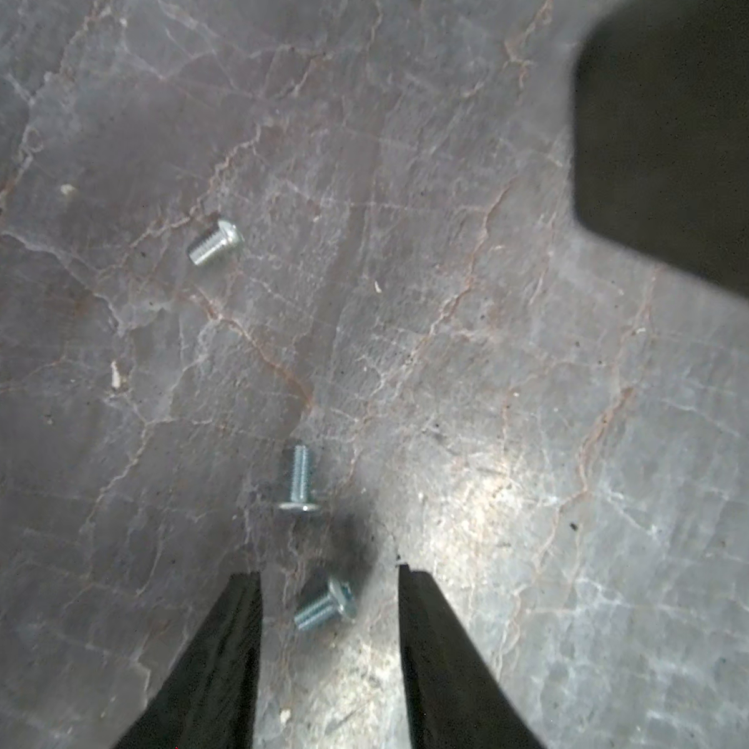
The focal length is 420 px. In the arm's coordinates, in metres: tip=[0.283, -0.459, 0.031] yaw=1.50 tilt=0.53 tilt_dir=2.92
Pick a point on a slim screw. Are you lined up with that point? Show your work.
Slim screw: at (299, 503)
Spot straight below the gripper: (318, 570)
Offset right in the picture: about -0.004 m
Offset up in the picture: about 0.018 m
Picture right, in the arm's axes = (cos(yaw), sin(yaw)) = (cos(1.50), sin(1.50)) = (0.071, 0.997)
Picture up, in the arm's axes = (-sin(yaw), cos(yaw)) = (-0.997, 0.071)
Move = offset right * picture right + offset up * picture up = -0.004 * (0.071, 0.997) + 0.018 * (-0.997, 0.071) = (-0.018, -0.003) m
Goal = tip + move = (0.283, -0.459) + (-0.018, -0.003) = (0.265, -0.462) m
Length of the move = sqrt((-0.018)^2 + (-0.003)^2) = 0.018 m
Lined up (within 0.02 m)? 0.018 < 0.02, so yes
